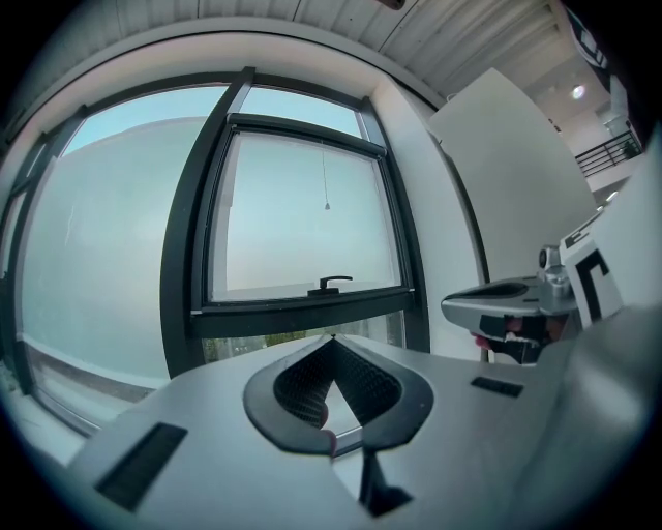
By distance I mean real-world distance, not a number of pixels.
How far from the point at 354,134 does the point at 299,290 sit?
105.4 cm

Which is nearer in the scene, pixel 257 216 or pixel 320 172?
pixel 257 216

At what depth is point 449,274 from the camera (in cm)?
54.4

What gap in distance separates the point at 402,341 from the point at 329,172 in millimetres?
923

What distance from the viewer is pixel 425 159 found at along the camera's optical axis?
1.949 feet

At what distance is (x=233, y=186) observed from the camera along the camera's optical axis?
519 mm

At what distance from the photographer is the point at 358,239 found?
689 mm

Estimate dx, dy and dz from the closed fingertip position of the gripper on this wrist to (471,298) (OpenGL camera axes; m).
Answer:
(0.139, 0.016, -0.019)

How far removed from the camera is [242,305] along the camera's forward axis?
41.4 centimetres

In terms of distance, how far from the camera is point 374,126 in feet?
2.763

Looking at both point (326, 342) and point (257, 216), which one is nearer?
point (326, 342)

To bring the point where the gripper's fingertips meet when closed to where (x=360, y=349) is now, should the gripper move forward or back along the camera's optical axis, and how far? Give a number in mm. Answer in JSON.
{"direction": "back", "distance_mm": 24}

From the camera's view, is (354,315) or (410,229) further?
(410,229)

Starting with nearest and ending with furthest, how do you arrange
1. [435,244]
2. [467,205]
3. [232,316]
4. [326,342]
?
1. [326,342]
2. [232,316]
3. [467,205]
4. [435,244]

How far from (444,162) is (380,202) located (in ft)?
1.223

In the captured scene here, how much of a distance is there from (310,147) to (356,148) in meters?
0.239

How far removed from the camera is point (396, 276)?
27.91 inches

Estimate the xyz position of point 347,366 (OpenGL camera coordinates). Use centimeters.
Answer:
(1.1, -6.8, -9.0)

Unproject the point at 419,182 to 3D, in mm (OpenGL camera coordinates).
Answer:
(433, 391, -653)

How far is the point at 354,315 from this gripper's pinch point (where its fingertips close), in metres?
0.466

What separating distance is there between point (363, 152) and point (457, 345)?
102.4 centimetres

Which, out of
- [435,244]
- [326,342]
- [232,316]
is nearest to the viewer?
[326,342]

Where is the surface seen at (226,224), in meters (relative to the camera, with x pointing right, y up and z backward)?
(-0.373, 0.138, -0.488)

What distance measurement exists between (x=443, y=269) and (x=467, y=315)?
563 millimetres

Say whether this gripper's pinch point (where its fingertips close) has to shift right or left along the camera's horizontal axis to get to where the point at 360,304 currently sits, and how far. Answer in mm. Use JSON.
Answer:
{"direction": "right", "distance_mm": 102}

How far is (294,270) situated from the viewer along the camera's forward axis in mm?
552

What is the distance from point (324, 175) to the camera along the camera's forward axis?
0.694 m
